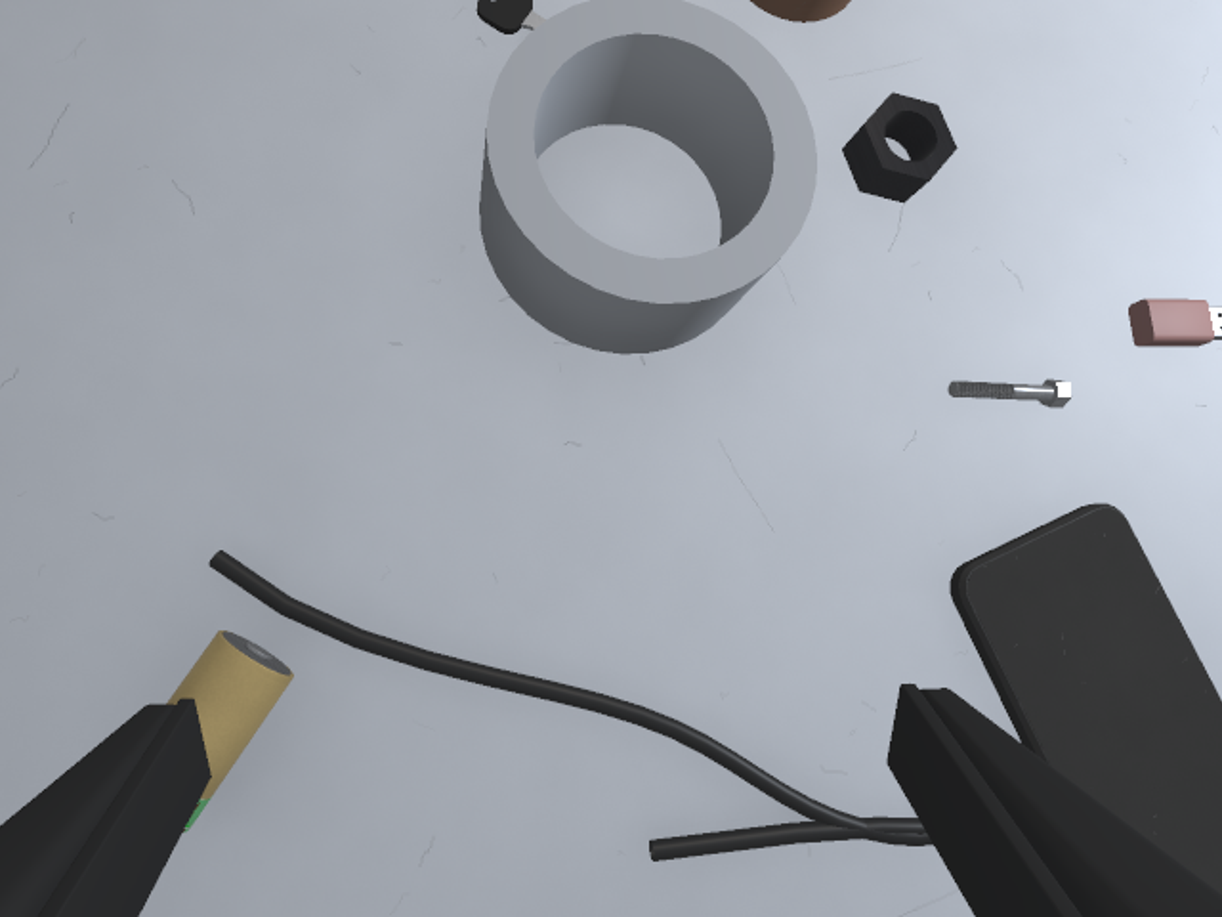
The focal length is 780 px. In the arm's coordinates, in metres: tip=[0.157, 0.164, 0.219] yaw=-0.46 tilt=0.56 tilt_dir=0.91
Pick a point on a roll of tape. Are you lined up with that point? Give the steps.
Roll of tape: at (667, 96)
Going straight down, the gripper lands at: (487, 656)
Gap right in the image: about 0.063 m
Gap up in the image: about 0.191 m
Image right, in the arm's axes = (cos(yaw), sin(yaw)) = (cos(-0.46), sin(-0.46)) = (0.896, -0.444)
Image up, in the arm's axes = (-sin(yaw), cos(yaw)) = (0.444, 0.896)
Move = gap right * image right + gap up * image up = 0.063 * (0.896, -0.444) + 0.191 * (0.444, 0.896) = (0.141, 0.143) m
Target = tip + move = (0.157, 0.164) + (0.141, 0.143) = (0.298, 0.307) m
Length of the move = sqrt(0.141^2 + 0.143^2) = 0.201 m
Lined up (within 0.02 m)? 0.201 >= 0.02, so no
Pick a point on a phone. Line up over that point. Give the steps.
Phone: at (1127, 703)
Going straight down, the gripper lands at: (487, 656)
Gap right in the image: about 0.219 m
Gap up in the image: about -0.021 m
Image right, in the arm's axes = (cos(yaw), sin(yaw)) = (cos(-0.46), sin(-0.46)) = (0.896, -0.444)
Image up, in the arm's axes = (-sin(yaw), cos(yaw)) = (0.444, 0.896)
Move = gap right * image right + gap up * image up = 0.219 * (0.896, -0.444) + (-0.021) * (0.444, 0.896) = (0.187, -0.116) m
Target = tip + move = (0.157, 0.164) + (0.187, -0.116) = (0.344, 0.048) m
Length of the move = sqrt(0.187^2 + (-0.116)^2) = 0.220 m
Lined up to begin with (within 0.02 m)? 0.220 >= 0.02, so no
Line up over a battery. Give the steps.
Battery: at (230, 700)
Going straight down, the gripper lands at: (487, 656)
Gap right in the image: about -0.073 m
Gap up in the image: about -0.008 m
Image right, in the arm's axes = (cos(yaw), sin(yaw)) = (cos(-0.46), sin(-0.46)) = (0.896, -0.444)
Image up, in the arm's axes = (-sin(yaw), cos(yaw)) = (0.444, 0.896)
Move = gap right * image right + gap up * image up = -0.073 * (0.896, -0.444) + (-0.008) * (0.444, 0.896) = (-0.069, 0.025) m
Target = tip + move = (0.157, 0.164) + (-0.069, 0.025) = (0.088, 0.189) m
Length of the move = sqrt((-0.069)^2 + 0.025^2) = 0.073 m
Lined up to begin with (within 0.02 m)? 0.073 >= 0.02, so no
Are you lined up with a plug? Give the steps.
Plug: at (1179, 323)
Going straight down, the gripper lands at: (487, 656)
Gap right in the image: about 0.264 m
Gap up in the image: about 0.116 m
Image right, in the arm's axes = (cos(yaw), sin(yaw)) = (cos(-0.46), sin(-0.46)) = (0.896, -0.444)
Image up, in the arm's axes = (-sin(yaw), cos(yaw)) = (0.444, 0.896)
Move = gap right * image right + gap up * image up = 0.264 * (0.896, -0.444) + 0.116 * (0.444, 0.896) = (0.288, -0.013) m
Target = tip + move = (0.157, 0.164) + (0.288, -0.013) = (0.445, 0.151) m
Length of the move = sqrt(0.288^2 + (-0.013)^2) = 0.288 m
Lined up (within 0.02 m)? 0.288 >= 0.02, so no
